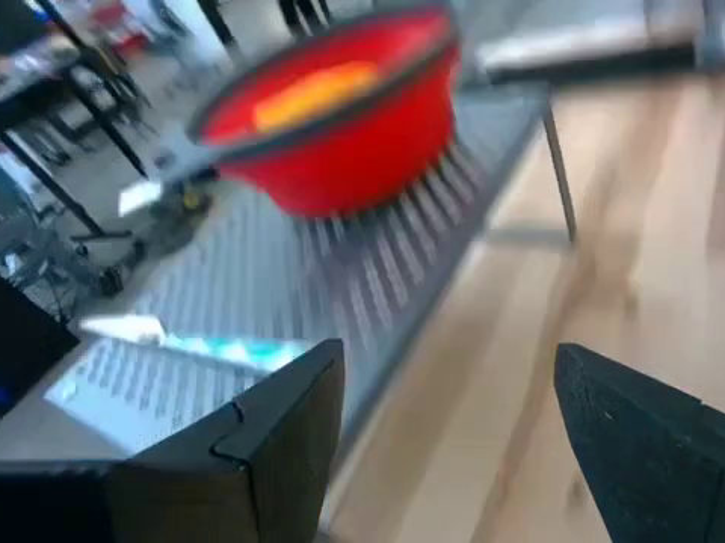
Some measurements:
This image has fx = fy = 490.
Prompt: Given the point at column 98, row 267 and the point at column 165, row 371, return the one farther from the camera.
Response: point at column 98, row 267

Prompt: Depth to the point at column 262, row 160, please. Measure in inches. Leave out the unit.
Response: 10.1

Prompt: Quick one: depth of the point at column 304, row 365 in inches? Leave out the unit.
Response: 3.6

